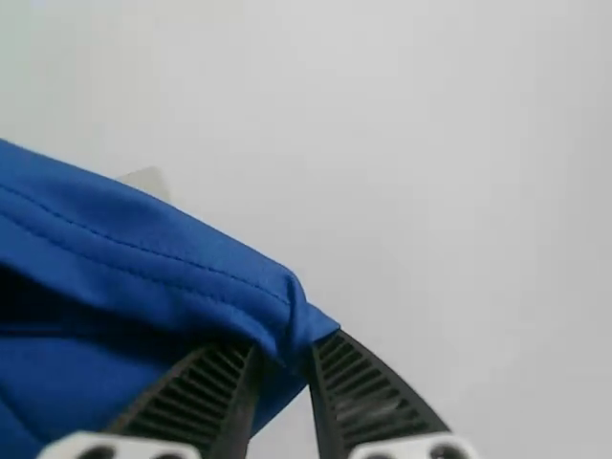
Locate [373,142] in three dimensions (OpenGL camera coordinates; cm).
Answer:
(3.2, 4.8, -24.0)

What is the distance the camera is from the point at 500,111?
265 millimetres

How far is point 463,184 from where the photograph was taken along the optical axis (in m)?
0.256

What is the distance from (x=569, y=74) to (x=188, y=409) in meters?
0.305

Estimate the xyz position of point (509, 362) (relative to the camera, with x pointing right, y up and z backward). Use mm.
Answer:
(117, -81, -263)

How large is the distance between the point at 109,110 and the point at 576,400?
1.046 ft

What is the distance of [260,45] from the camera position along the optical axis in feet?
0.728

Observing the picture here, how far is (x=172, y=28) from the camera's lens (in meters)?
0.209

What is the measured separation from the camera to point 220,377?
0.097m

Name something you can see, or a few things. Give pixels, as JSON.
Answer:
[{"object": "blue shirt", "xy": [125, 288]}]

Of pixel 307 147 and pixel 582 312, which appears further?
pixel 582 312

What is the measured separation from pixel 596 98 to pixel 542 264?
4.63 inches

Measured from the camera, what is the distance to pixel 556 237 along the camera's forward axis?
27.4cm

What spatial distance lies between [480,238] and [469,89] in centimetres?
9.0

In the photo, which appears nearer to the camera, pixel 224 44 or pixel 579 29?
pixel 224 44

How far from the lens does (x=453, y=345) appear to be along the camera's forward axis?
25.2cm

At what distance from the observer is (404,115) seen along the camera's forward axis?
246mm

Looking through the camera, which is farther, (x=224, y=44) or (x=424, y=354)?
(x=424, y=354)
